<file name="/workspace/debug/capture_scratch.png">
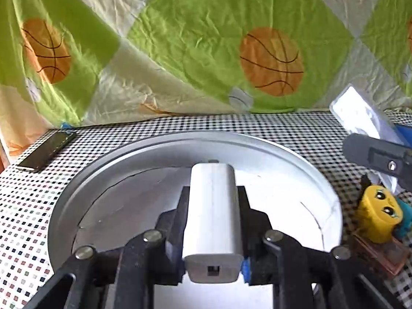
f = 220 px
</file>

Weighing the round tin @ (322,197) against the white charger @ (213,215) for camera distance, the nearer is the white charger.
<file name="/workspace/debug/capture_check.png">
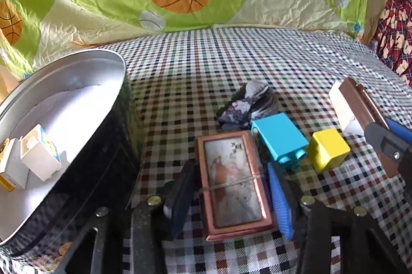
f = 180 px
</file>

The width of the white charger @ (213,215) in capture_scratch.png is 0.021 m.
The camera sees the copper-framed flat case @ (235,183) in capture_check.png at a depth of 0.106 m.
